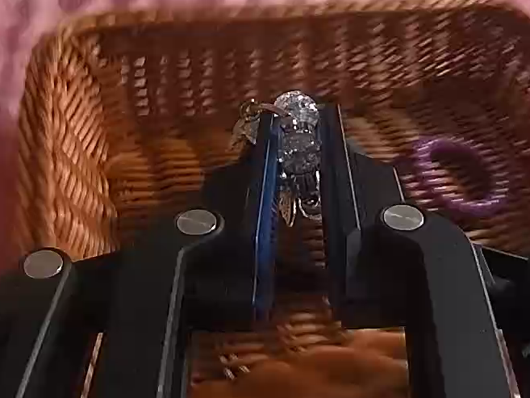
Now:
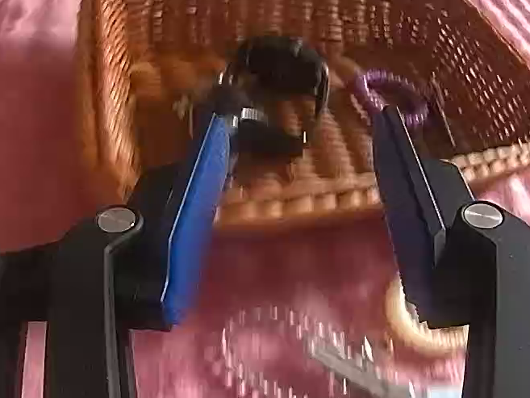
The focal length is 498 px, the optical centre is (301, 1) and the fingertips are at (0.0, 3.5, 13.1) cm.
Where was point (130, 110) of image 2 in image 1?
[101, 222]
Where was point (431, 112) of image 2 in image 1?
[512, 189]
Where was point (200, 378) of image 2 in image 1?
out of view
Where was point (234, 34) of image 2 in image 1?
[244, 98]
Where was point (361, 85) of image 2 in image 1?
[420, 158]
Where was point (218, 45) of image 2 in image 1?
[223, 115]
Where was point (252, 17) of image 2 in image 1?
[267, 73]
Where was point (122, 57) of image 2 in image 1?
[93, 147]
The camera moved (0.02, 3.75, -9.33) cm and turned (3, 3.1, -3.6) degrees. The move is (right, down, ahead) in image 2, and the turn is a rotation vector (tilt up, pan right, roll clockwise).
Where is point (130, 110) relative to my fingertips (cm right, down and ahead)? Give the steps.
Match in image 1: (101, 222)
Lens distortion: too large to triangulate
Estimated depth ≈ 26.8 cm
Right of the camera ≈ -9.8 cm
Down from the camera ≈ 6.2 cm
From the fingertips = (right, down, depth) - fingertips = (-9.8, 6.2, 26.8) - (0.0, 3.5, 13.1) = (-9.8, 2.7, 13.7) cm
Between the fingers? no
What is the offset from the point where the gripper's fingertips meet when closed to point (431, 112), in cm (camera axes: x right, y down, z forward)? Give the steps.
Match in image 1: (512, 189)
Lens distortion: too large to triangulate
Estimated depth ≈ 32.6 cm
Right of the camera ≈ 8.9 cm
Down from the camera ≈ 7.6 cm
From the fingertips = (right, down, depth) - fingertips = (8.9, 7.6, 32.6) - (0.0, 3.5, 13.1) = (8.9, 4.1, 19.5) cm
Between the fingers? no
